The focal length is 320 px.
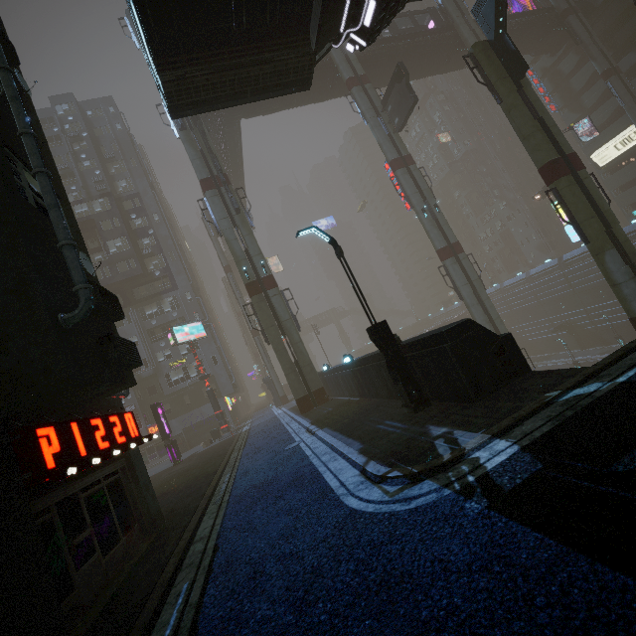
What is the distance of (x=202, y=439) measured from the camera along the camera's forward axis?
37938 mm

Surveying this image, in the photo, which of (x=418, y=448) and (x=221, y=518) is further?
(x=221, y=518)

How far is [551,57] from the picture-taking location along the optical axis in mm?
47719

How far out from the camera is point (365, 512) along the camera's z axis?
537 centimetres

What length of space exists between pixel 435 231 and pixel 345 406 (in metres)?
18.1

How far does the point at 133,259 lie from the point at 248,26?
3556 cm

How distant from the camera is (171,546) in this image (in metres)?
7.95

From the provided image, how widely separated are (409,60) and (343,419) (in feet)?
135

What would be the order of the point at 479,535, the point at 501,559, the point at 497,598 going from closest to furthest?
the point at 497,598 < the point at 501,559 < the point at 479,535

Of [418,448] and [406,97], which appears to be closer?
[418,448]

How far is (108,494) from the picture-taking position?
8445 millimetres

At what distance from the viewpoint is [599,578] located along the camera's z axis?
103 inches

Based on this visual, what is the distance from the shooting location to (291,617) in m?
3.78

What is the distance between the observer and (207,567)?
602 cm

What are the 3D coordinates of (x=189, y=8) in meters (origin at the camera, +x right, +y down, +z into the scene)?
(-3.96, -9.52, 9.78)

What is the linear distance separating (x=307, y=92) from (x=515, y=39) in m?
29.0

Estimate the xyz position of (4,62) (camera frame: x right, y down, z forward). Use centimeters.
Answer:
(-632, -516, 641)

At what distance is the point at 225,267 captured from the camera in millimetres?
40844

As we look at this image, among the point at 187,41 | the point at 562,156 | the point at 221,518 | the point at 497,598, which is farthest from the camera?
the point at 562,156

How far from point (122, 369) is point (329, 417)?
1047 cm

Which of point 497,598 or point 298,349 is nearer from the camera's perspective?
point 497,598

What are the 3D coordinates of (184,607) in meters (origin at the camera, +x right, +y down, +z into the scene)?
(-2.12, 4.60, 5.05)

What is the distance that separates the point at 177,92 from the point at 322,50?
22.5 feet
